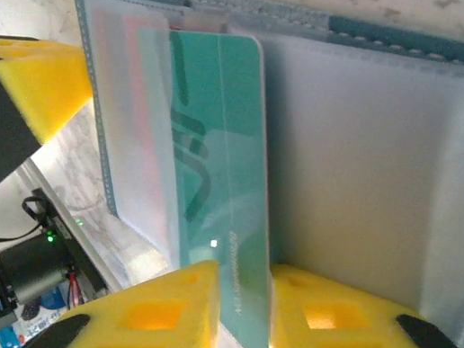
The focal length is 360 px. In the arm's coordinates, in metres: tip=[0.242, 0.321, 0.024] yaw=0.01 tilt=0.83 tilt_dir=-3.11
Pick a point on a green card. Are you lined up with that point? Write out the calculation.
Green card: at (220, 149)
Where the gripper would land if lowered straight down: (248, 277)
Error right in the picture ≈ -0.013 m
Error up in the picture ≈ 0.032 m
Picture right, in the arm's axes = (cos(yaw), sin(yaw)) = (cos(0.01), sin(0.01)) = (1.000, 0.010)
Picture up, in the arm's axes = (-sin(yaw), cos(yaw)) = (-0.010, 1.000)
Move = error right · picture right + error up · picture up = -0.013 · (1.000, 0.010) + 0.032 · (-0.010, 1.000) = (-0.013, 0.032) m
New position = tip + move = (0.242, 0.321) + (-0.013, 0.032) = (0.229, 0.353) m
Distance to move = √((-0.013)² + 0.032²) = 0.035 m
Lined up (within 0.02 m)? 0.035 ≥ 0.02, so no
